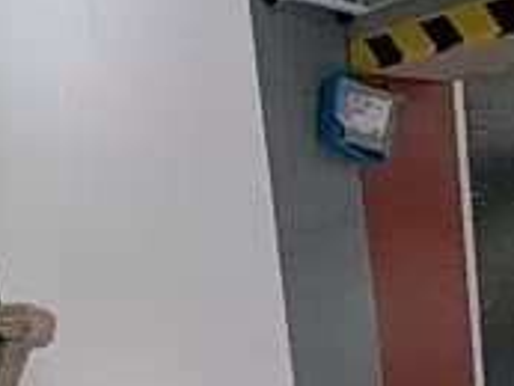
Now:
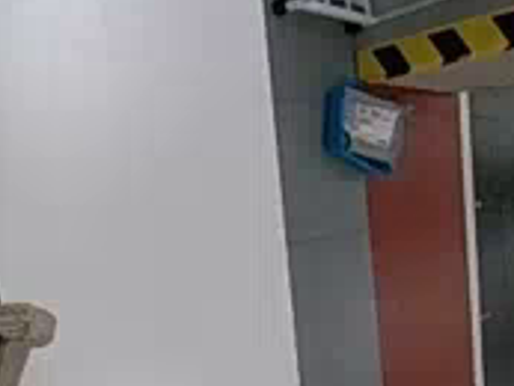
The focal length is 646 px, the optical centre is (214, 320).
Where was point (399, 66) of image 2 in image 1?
[392, 55]
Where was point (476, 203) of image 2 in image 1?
[473, 192]
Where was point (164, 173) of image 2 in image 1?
[146, 149]
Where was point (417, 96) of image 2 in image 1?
[410, 85]
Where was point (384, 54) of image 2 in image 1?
[377, 43]
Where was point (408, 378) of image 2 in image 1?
[407, 369]
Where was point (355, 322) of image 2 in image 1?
[352, 313]
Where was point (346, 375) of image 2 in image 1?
[344, 367]
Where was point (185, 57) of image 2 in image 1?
[165, 31]
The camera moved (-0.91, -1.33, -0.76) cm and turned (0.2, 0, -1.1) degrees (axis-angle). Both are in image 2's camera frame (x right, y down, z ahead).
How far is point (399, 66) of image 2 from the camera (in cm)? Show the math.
In image 1: (392, 55)
Lens distortion: small
Corrected for the turn = (392, 55) rotated by (-0.2, 0, 1.1) degrees = (397, 61)
Parallax in y = 61 - 66 = -5 px, too small to triangulate
Depth by eye ≈ 202.9 cm
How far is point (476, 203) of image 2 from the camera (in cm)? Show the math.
In image 1: (473, 192)
Lens distortion: small
Corrected for the turn = (473, 192) rotated by (-0.2, 0, 1.1) degrees = (475, 199)
Parallax in y = 199 - 203 = -4 px, too small to triangulate
Depth by eye ≈ 290.1 cm
